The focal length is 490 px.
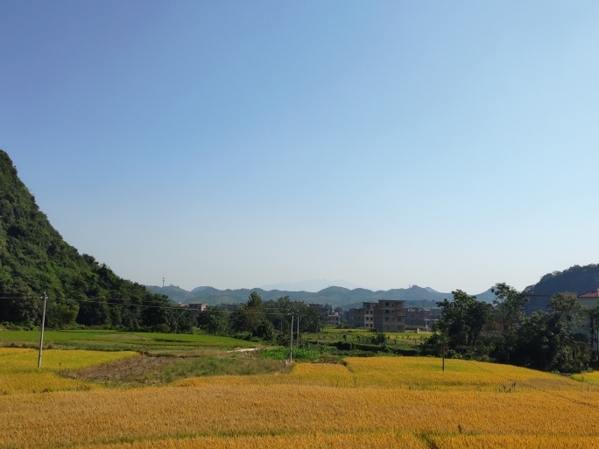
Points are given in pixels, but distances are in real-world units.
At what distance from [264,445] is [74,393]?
13296mm

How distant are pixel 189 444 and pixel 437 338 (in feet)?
178

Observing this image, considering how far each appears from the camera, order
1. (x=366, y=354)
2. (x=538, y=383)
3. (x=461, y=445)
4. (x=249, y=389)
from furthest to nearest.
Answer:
(x=366, y=354) → (x=538, y=383) → (x=249, y=389) → (x=461, y=445)

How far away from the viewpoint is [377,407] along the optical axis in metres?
19.2

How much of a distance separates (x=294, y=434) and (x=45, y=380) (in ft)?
57.2

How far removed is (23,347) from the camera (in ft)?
138

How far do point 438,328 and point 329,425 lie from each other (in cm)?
5296

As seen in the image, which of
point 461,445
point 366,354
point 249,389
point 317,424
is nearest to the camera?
point 461,445

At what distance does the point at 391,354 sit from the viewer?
5858 cm

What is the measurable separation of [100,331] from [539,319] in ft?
188

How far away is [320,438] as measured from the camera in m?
13.6

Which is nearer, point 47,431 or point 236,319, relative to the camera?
point 47,431

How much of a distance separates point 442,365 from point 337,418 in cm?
2222

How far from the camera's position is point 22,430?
14.4 meters

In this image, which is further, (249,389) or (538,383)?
(538,383)

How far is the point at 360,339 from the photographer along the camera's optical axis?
70.2 meters

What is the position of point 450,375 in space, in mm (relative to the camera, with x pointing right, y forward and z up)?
(10097, 31830, -10145)

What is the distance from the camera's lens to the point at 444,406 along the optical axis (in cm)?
1970

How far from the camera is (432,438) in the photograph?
541 inches

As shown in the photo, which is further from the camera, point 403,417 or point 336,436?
point 403,417

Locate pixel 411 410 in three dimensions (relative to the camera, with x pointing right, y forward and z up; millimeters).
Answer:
(4324, 18450, -7223)

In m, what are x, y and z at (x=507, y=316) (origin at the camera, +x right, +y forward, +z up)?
(28.45, 65.08, -12.64)

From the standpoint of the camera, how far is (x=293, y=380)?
29.1 meters
